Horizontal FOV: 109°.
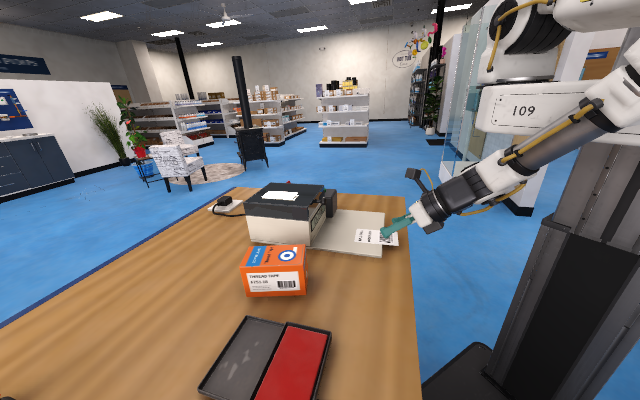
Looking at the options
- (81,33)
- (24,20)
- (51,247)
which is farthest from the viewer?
(81,33)

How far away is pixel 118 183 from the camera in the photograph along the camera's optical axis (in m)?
4.168

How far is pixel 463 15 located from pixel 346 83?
6.788 meters

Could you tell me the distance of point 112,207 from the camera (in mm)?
3167

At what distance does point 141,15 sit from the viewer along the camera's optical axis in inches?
269.02

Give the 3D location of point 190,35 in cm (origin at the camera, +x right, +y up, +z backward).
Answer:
(-509.1, 646.7, -911.8)

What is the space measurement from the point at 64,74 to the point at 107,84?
18.053 feet

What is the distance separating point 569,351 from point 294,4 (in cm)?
870.7

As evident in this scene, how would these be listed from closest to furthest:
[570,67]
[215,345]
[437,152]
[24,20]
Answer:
[215,345], [570,67], [437,152], [24,20]

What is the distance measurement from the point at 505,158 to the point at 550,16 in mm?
247

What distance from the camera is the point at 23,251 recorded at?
7.465 feet

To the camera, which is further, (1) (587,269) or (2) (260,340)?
(1) (587,269)

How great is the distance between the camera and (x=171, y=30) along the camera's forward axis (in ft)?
27.321

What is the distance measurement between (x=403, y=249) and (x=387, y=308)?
0.569ft

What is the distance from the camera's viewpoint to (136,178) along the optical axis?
4.396 m

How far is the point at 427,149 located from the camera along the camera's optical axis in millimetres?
5225

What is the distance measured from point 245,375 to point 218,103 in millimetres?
9411

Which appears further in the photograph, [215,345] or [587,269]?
[587,269]

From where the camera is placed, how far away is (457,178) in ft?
1.405

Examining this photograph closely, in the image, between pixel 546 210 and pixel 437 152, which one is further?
pixel 437 152

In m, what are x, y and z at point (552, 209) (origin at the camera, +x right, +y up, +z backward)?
(2.455, -0.100, -2.449)

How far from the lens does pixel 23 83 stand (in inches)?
154.46

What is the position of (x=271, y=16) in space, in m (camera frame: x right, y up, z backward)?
(-1.583, 5.988, -7.569)
